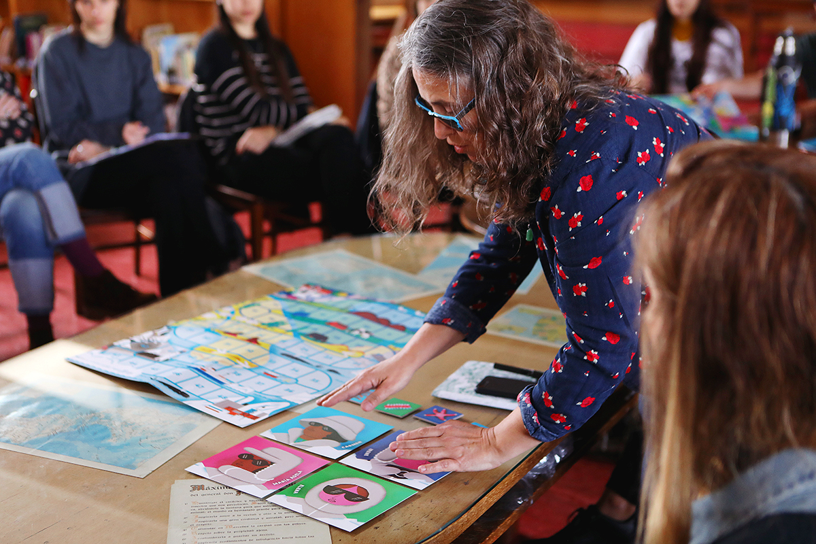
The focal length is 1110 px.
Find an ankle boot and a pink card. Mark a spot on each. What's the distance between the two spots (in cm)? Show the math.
Ankle boot: pixel (107, 296), depth ≈ 333.7 cm
Pink card: pixel (257, 466), depth ≈ 167.9 cm
Offset across the image ≈ 71.2 cm
Depth offset = 333.7 - 167.9 = 165.8 cm
Straight-line distance = √(offset across the image² + depth offset²) = √(71.2² + 165.8²) = 180.4 cm
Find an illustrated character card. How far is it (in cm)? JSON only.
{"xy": [342, 496], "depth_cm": 161.4}
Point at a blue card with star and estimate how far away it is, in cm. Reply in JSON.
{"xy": [438, 415], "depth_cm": 185.0}
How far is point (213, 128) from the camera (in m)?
3.86
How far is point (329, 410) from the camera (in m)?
1.87
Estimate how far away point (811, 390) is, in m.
1.24
